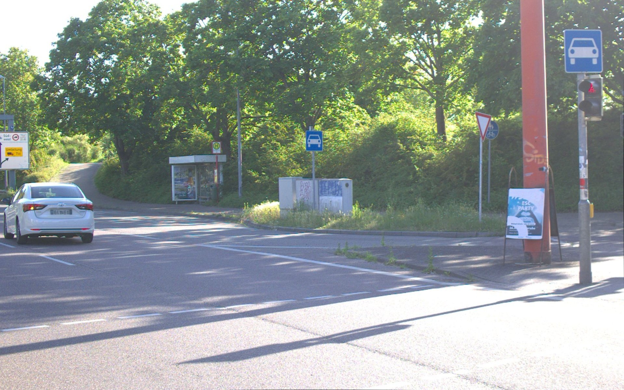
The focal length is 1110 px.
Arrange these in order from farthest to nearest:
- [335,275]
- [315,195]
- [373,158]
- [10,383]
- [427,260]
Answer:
[373,158], [315,195], [427,260], [335,275], [10,383]

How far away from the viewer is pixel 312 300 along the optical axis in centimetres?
1355

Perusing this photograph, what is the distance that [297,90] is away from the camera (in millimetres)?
47124

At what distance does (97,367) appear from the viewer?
29.1 ft

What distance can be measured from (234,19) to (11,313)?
122 feet

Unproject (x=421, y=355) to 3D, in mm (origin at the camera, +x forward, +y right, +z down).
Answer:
(9369, 941, 1373)

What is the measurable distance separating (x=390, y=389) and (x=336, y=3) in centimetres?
4687

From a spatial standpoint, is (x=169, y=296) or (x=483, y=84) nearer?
(x=169, y=296)

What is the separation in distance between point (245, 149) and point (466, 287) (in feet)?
153

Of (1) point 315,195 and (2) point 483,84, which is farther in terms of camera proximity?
(2) point 483,84

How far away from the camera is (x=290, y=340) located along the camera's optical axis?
1013 centimetres

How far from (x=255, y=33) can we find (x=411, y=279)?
107 ft

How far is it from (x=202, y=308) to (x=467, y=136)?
2777 centimetres

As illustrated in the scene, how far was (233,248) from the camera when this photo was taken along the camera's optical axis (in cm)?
2313

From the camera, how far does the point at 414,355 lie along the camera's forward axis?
934 cm

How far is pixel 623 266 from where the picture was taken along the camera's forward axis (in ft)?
57.1

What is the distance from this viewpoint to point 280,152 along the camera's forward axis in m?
52.7

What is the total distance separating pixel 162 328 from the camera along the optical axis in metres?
11.1

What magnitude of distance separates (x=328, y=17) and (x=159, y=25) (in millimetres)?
12817

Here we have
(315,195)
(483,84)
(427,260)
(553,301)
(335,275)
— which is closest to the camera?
(553,301)

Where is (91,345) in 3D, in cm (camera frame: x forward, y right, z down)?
(1004, -197, 138)

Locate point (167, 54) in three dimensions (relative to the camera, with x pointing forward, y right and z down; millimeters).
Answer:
(56848, -7289, -6913)
